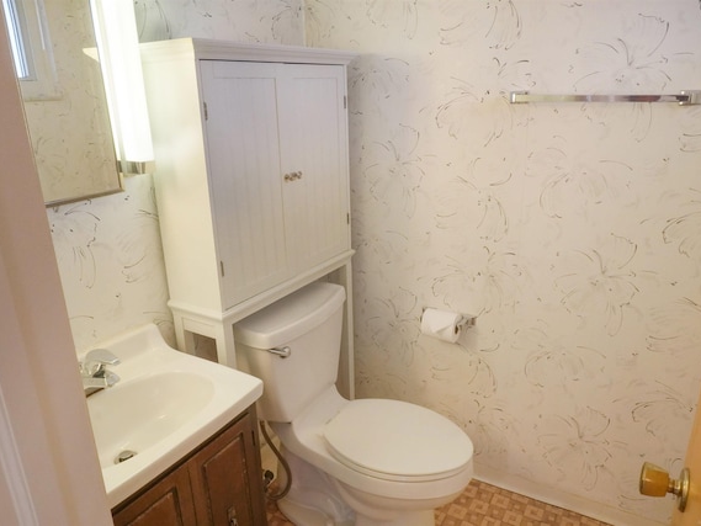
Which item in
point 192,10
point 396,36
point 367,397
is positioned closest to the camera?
point 192,10

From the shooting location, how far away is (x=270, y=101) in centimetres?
148

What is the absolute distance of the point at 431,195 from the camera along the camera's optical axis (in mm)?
1860

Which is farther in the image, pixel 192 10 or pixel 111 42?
pixel 192 10

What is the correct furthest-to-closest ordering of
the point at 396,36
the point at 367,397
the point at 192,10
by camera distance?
the point at 367,397 > the point at 396,36 > the point at 192,10

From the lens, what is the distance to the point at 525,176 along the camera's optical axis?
66.3 inches

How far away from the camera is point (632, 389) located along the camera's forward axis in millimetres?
1710

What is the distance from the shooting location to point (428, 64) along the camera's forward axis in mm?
1738

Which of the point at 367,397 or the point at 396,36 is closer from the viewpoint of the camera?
the point at 396,36

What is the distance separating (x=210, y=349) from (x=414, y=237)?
83 cm

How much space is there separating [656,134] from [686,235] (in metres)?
0.31

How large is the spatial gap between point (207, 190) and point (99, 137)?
0.29 metres

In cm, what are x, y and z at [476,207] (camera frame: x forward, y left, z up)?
(179, -43, 19)

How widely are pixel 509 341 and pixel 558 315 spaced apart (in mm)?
201

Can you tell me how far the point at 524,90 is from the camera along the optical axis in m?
1.61

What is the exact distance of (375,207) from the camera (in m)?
1.99

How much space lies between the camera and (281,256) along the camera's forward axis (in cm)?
162

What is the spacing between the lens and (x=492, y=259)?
1.82 meters

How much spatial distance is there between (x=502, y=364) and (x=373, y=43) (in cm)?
123

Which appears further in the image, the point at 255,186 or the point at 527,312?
the point at 527,312

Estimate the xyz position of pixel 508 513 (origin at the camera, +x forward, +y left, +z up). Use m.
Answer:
(1.94, -0.59, -0.93)

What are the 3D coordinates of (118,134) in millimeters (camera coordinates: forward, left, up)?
(1318, 584, 323)

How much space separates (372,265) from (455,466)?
32.6 inches
